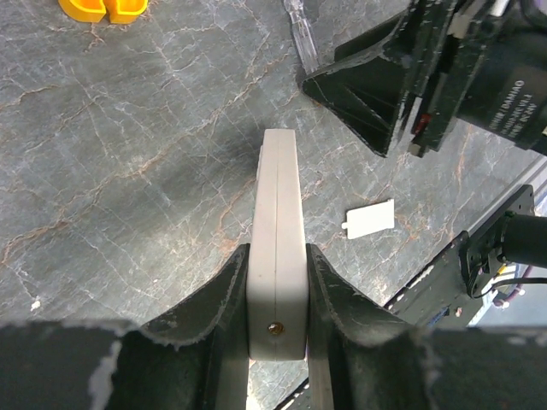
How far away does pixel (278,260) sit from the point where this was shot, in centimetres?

11.9 cm

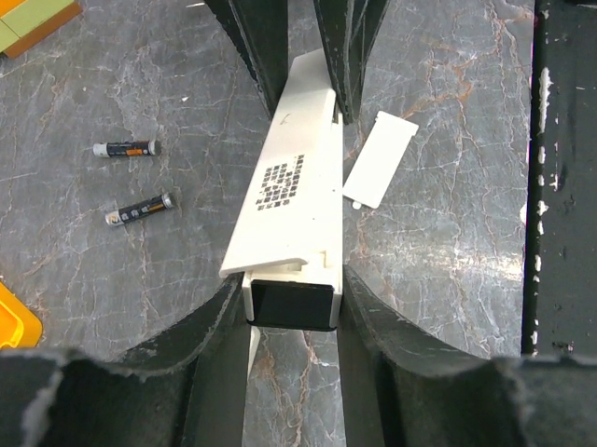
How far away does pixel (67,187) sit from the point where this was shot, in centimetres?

26.4 cm

